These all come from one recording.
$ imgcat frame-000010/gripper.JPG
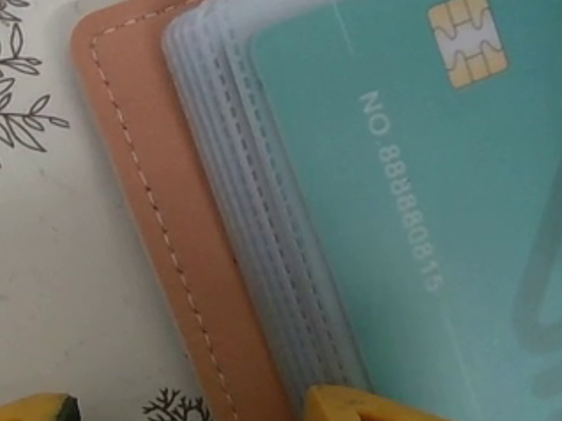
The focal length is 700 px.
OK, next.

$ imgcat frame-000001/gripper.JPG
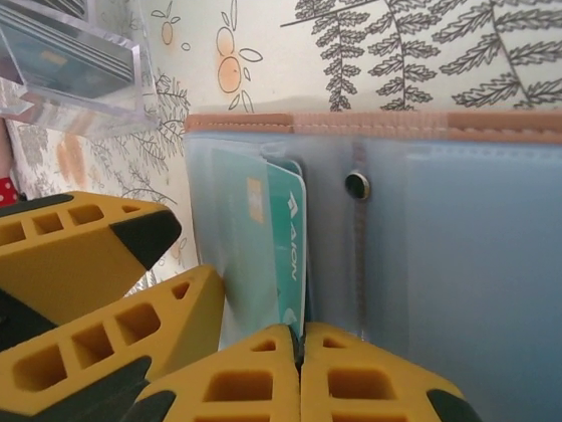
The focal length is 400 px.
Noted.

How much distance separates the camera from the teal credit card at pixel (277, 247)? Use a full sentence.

From where the picture was taken, the teal credit card at pixel (277, 247) is about 10.4 cm away.

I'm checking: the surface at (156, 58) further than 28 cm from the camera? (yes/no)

No.

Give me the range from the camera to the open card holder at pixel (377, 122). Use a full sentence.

The open card holder at pixel (377, 122) lies at roughly 8.5 cm from the camera.

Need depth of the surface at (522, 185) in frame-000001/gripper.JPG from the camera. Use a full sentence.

The surface at (522, 185) in frame-000001/gripper.JPG lies at roughly 6.2 cm from the camera.

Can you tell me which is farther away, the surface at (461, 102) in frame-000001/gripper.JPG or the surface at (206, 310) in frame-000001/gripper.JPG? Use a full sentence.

In terms of distance to the camera, between the surface at (461, 102) in frame-000001/gripper.JPG and the surface at (206, 310) in frame-000001/gripper.JPG the larger belongs to the surface at (206, 310) in frame-000001/gripper.JPG.

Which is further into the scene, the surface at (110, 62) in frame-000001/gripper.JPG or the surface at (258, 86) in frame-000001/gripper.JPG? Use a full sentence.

From the camera's viewpoint, the farther of the surface at (110, 62) in frame-000001/gripper.JPG and the surface at (258, 86) in frame-000001/gripper.JPG is the surface at (110, 62) in frame-000001/gripper.JPG.

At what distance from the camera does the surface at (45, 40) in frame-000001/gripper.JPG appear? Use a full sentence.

Relative to the camera, the surface at (45, 40) in frame-000001/gripper.JPG sits at a depth of 14.2 cm.

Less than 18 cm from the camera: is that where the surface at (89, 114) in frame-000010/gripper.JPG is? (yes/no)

Yes.

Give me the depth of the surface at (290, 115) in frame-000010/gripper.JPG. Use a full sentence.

The surface at (290, 115) in frame-000010/gripper.JPG appears at a camera distance of 9.2 cm.

